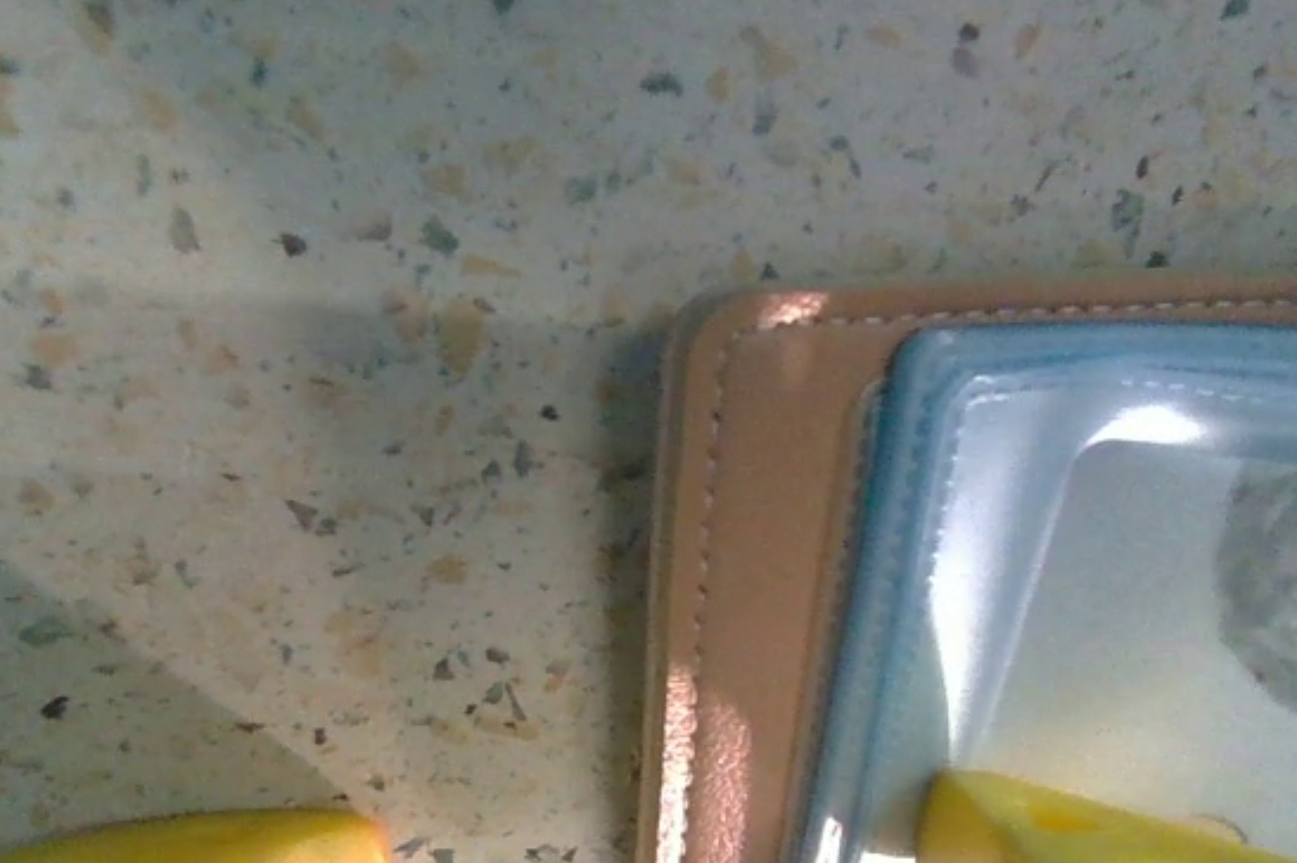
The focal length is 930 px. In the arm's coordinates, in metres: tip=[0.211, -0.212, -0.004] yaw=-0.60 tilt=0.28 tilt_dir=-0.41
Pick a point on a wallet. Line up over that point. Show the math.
Wallet: pixel (774, 371)
Spot straight below the gripper: (631, 816)
Gap right in the image ≈ 0.008 m
Gap up in the image ≈ 0.048 m
Image right, in the arm's axes = (cos(yaw), sin(yaw)) = (cos(-0.60), sin(-0.60)) = (0.825, -0.565)
Image up, in the arm's axes = (-sin(yaw), cos(yaw)) = (0.565, 0.825)
Move = gap right * image right + gap up * image up = 0.008 * (0.825, -0.565) + 0.048 * (0.565, 0.825) = (0.034, 0.035) m
Target = tip + move = (0.211, -0.212) + (0.034, 0.035) = (0.245, -0.177) m
Distance to move = sqrt(0.034^2 + 0.035^2) = 0.049 m
Lined up before the move (within 0.02 m)? 0.049 >= 0.02, so no
